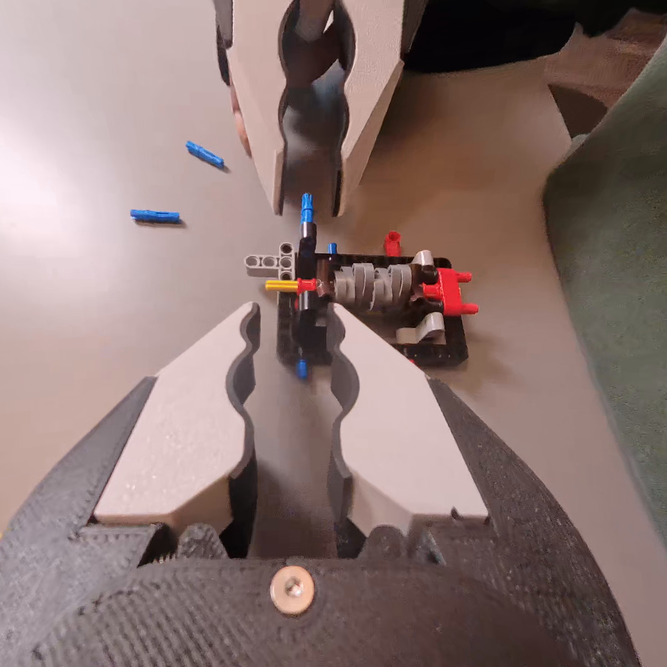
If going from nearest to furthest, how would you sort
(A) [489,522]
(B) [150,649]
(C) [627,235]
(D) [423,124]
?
(B) [150,649] → (A) [489,522] → (C) [627,235] → (D) [423,124]

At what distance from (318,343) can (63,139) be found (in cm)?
18.8

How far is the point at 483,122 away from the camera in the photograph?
10.44 inches

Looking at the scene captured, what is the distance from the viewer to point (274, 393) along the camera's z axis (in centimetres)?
16.0

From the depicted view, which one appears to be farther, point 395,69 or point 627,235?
point 627,235

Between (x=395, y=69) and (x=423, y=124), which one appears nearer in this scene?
(x=395, y=69)

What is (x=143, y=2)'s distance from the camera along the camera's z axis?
0.252 metres

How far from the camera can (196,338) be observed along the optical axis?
163 millimetres

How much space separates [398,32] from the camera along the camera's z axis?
0.154 metres

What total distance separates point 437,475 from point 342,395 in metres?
0.041

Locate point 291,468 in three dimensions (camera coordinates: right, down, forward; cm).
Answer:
(-1.9, 5.8, 14.9)

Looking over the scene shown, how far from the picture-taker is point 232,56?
0.477 ft

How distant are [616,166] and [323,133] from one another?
15.9 centimetres

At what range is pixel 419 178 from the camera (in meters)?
0.233

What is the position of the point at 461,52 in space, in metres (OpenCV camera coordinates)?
(0.088, -0.199, 0.276)

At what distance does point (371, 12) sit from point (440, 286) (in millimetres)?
114

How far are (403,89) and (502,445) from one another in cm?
26.7

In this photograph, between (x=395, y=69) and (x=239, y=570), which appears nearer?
(x=239, y=570)

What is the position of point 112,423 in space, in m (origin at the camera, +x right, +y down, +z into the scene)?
(-0.049, 0.021, 0.075)

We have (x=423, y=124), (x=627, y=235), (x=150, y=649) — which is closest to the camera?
(x=150, y=649)

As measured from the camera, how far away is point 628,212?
0.648 ft

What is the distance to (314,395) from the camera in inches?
6.44

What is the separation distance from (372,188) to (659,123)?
13.3 centimetres
